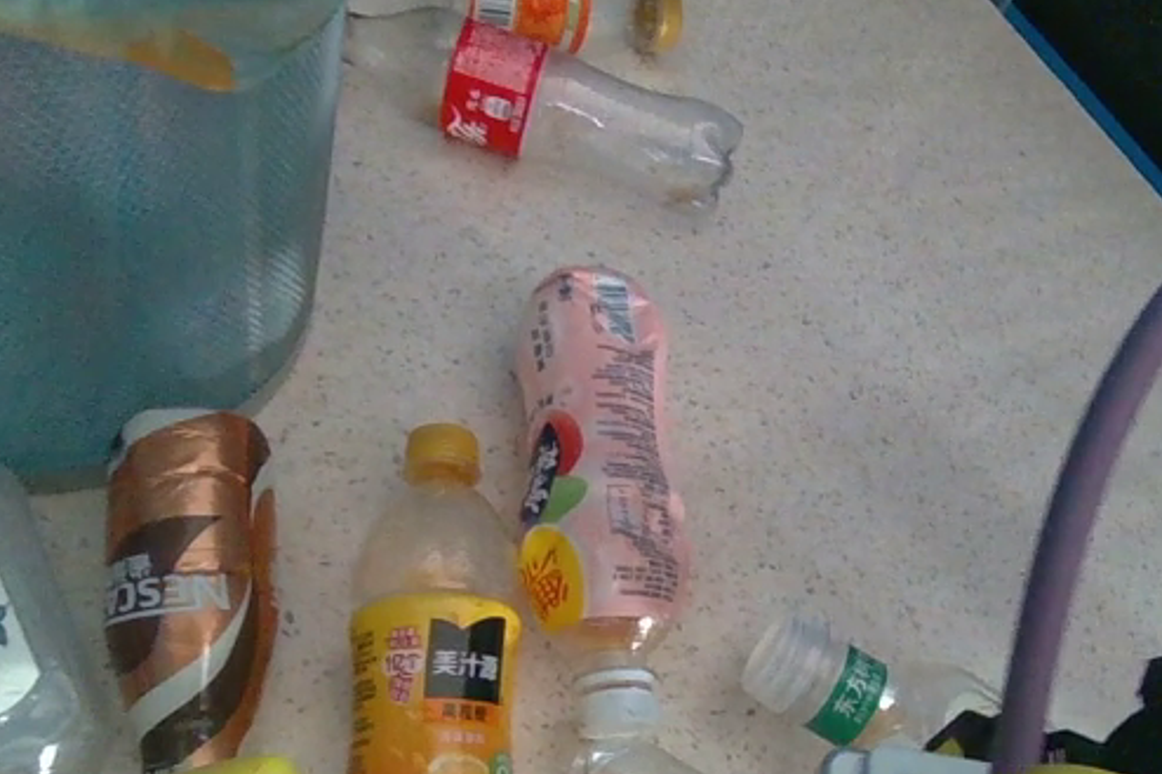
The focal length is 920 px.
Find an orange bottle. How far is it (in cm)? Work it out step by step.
Location: (438, 735)
Edges: (351, 708), (513, 708)
Size in pixels = 513 - 351 = 162 px
True size ≈ 5.5 cm
Depth = focal length × true size / size in pixels = 920 × 5.5 / 162 = 31.2 cm
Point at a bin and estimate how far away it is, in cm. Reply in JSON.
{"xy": [107, 219], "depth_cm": 25.4}
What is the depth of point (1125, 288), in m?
0.644
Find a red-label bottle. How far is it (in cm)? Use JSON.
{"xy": [577, 109], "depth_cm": 49.4}
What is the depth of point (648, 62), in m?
0.611
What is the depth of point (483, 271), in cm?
48.0
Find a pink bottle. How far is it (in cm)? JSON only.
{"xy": [603, 464], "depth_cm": 36.4}
